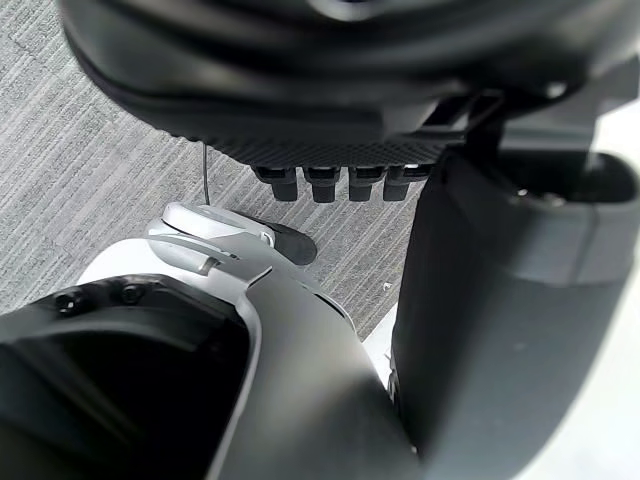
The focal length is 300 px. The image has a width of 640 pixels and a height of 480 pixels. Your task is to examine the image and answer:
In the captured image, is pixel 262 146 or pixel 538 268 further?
pixel 262 146

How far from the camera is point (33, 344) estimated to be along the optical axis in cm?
5.7

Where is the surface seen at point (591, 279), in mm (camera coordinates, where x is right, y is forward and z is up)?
(40, 46, -4)

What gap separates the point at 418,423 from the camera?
7.2 centimetres

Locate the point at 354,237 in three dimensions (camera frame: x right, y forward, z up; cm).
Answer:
(4.1, 63.4, 3.8)

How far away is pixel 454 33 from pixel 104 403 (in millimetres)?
85

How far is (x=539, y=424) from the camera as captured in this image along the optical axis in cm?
6.3

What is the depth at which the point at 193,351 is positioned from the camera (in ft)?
0.23

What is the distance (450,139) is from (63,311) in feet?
0.32

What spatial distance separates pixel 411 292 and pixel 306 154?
0.140 feet

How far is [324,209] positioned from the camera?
614mm

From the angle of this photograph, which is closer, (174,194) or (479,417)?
(479,417)

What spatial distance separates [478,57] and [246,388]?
0.07 meters

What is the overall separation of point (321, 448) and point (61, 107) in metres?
0.72

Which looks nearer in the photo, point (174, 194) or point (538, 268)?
point (538, 268)

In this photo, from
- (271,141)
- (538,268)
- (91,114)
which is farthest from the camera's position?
(91,114)

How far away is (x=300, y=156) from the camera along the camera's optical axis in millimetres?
77

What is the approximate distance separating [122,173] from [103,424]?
63.0 centimetres

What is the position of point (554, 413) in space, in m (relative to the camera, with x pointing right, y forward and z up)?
(0.045, 0.061, -0.032)

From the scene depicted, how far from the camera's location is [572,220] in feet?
0.14

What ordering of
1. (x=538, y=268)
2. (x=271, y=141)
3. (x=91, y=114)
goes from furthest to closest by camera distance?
(x=91, y=114)
(x=271, y=141)
(x=538, y=268)

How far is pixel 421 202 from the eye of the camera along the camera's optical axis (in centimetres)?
6.9

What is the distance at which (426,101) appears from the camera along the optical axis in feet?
0.17
